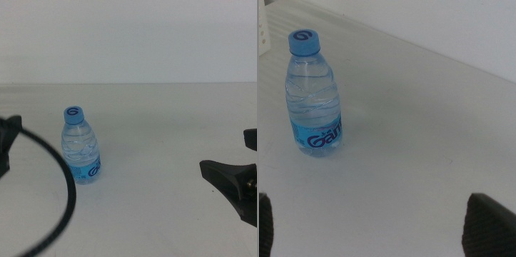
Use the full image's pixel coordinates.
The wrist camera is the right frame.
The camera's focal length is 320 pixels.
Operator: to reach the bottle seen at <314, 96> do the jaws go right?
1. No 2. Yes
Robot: 1. No
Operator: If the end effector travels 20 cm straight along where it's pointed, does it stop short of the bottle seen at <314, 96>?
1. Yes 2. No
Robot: 1. Yes
